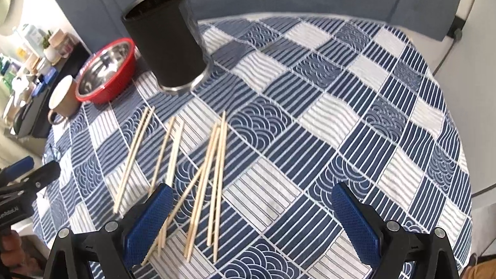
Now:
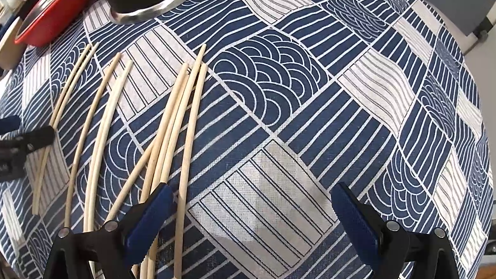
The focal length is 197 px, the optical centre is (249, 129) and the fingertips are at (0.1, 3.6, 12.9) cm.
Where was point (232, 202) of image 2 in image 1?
[243, 188]
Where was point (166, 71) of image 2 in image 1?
[205, 126]
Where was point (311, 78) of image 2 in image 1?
[281, 123]
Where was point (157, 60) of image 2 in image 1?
[199, 120]
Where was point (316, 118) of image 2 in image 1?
[284, 144]
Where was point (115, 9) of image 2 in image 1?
[162, 84]
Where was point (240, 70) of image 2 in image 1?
[244, 124]
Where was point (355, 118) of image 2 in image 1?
[308, 141]
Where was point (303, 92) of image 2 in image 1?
[276, 132]
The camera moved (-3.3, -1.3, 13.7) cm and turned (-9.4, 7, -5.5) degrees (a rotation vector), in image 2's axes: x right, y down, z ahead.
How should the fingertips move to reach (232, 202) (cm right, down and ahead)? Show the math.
Same point in image 1: (243, 188)
Lens distortion: small
Corrected for the turn = (243, 188) rotated by (9.4, -7, 5.5) degrees = (215, 153)
Shift in y = 153 - 202 = -49 px
Pixels from centre = 153 - 129 = 24 px
Depth = (focal length · move down - pixels from centre · move ahead) / shift = (197 · (-1.3) - 24 · 13.7) / (-49) = (-256.1 - 328.8) / (-49) = -584.9 / (-49) = 11.9 cm
Right of the camera ≈ -1.1 cm
Down from the camera ≈ 4.6 cm
Offset = (right, down, depth) - fingertips = (-1.1, 4.6, 11.9) - (0.1, 3.6, 12.9) = (-1.2, 1.0, -1.0) cm
Between the fingers? yes
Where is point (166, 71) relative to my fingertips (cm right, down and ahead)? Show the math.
Same point in image 1: (205, 126)
Lens distortion: too large to triangulate
Depth ≈ 14.1 cm
Right of the camera ≈ -6.6 cm
Down from the camera ≈ -4.6 cm
Offset = (right, down, depth) - fingertips = (-6.6, -4.6, 14.1) - (0.1, 3.6, 12.9) = (-6.7, -8.2, 1.2) cm
Between the fingers? no
